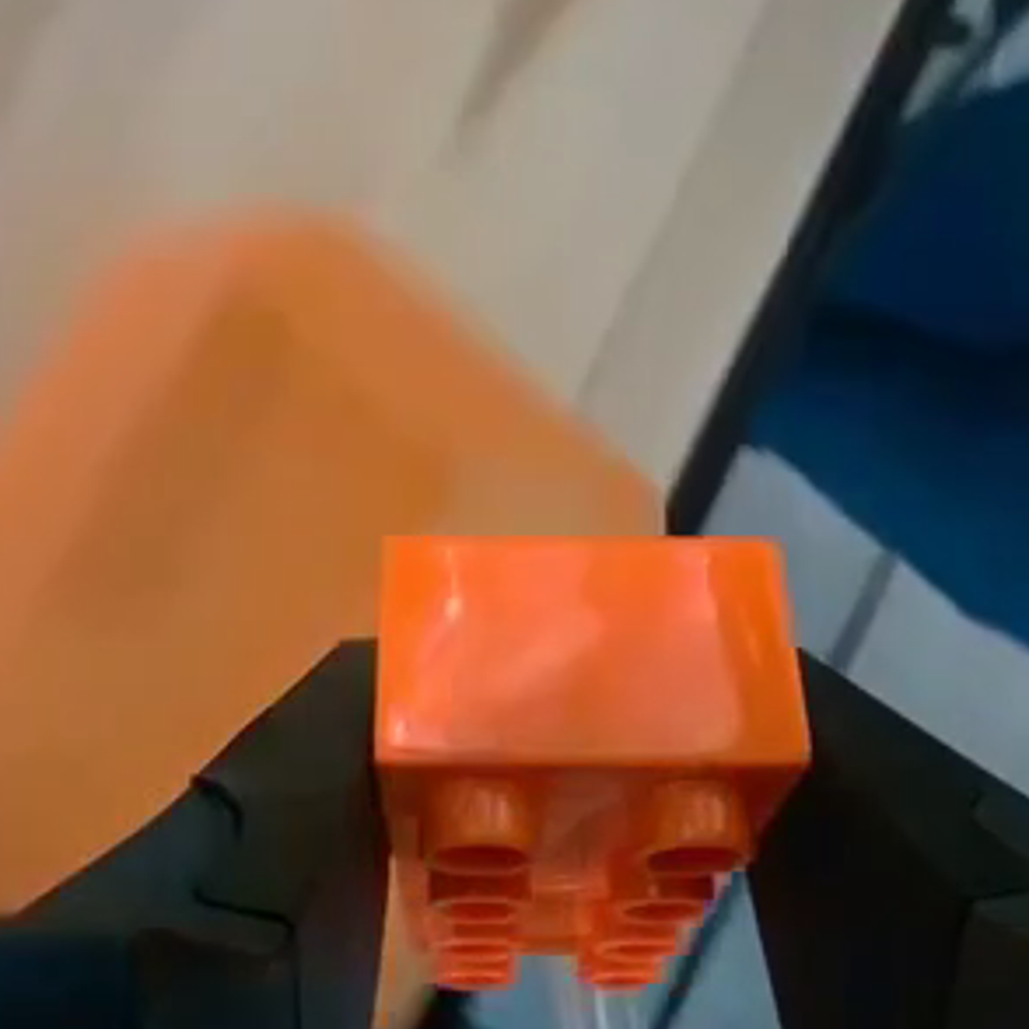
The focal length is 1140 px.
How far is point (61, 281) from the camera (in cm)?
23.4
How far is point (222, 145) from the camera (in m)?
0.244
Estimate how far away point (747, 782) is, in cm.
8.2
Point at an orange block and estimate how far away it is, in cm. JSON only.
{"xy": [586, 708], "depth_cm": 8.1}
